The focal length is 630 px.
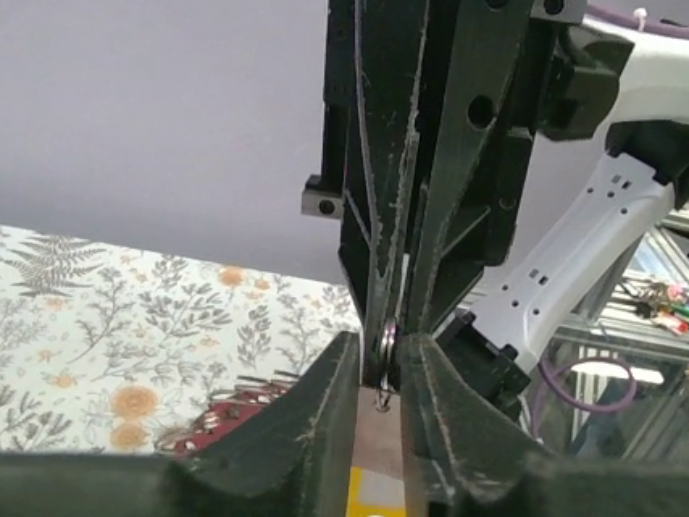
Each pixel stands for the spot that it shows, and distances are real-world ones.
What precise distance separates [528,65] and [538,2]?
2.3cm

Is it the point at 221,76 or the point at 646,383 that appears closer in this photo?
the point at 221,76

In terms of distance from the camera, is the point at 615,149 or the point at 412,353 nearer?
the point at 412,353

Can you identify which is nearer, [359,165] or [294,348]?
[359,165]

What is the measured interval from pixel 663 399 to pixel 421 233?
2.376 ft

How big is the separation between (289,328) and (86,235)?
30.7cm

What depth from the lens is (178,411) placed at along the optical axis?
58.2 centimetres

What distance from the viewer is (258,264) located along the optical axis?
84.4 centimetres

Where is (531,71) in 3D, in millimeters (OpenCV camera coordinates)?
(63, -63, 208)

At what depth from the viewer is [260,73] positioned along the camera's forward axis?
0.715 metres

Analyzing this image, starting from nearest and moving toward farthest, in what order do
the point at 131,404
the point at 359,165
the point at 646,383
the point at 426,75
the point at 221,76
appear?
the point at 426,75
the point at 359,165
the point at 131,404
the point at 221,76
the point at 646,383

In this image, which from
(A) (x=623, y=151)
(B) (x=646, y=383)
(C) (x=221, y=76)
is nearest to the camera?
(A) (x=623, y=151)

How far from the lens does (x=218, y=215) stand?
2.654 ft

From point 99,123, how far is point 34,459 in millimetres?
779

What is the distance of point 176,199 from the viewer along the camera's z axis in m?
0.797

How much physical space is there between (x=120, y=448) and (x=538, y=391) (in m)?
0.458

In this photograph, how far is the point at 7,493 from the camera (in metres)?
0.034

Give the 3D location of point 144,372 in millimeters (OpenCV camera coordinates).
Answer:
(-191, 109, 613)

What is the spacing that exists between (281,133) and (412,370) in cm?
66.3

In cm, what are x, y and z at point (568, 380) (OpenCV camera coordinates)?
(27.8, 15.1, 75.6)

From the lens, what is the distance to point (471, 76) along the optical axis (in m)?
0.176

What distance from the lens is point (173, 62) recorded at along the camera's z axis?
711mm

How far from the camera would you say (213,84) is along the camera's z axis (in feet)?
2.372
